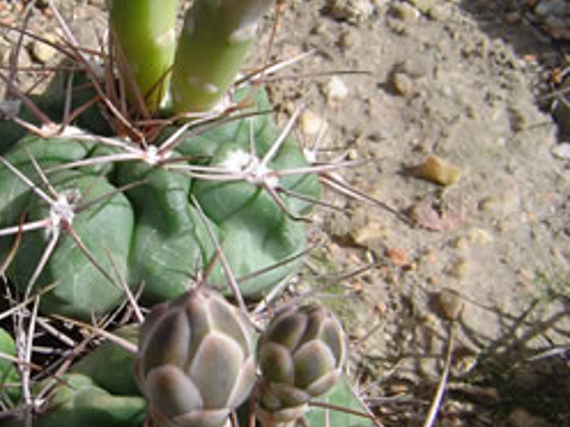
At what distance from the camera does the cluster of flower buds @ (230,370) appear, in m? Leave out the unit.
0.234

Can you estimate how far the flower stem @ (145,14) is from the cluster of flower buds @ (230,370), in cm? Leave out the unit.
8.4

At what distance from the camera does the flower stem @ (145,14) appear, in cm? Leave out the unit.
29.6

